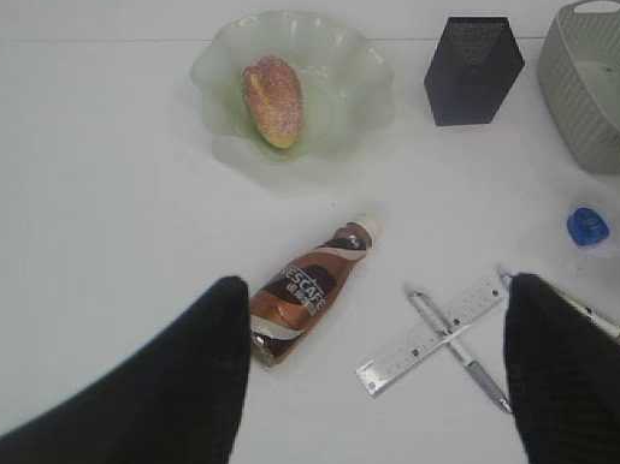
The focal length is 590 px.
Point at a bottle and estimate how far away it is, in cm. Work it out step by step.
Pixel: (291, 302)
Edge pixels: (288, 264), (331, 302)
Size in the image = sqrt((331 - 288)^2 + (302 - 264)^2) = 57 px
True size ≈ 5.1 cm
Depth = focal length * true size / size in the image = 590 * 5.1 / 57 = 52.8 cm
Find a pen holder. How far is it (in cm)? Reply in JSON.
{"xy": [468, 66], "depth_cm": 62.4}
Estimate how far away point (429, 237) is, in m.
0.625
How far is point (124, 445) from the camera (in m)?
0.065
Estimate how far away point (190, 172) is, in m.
0.619
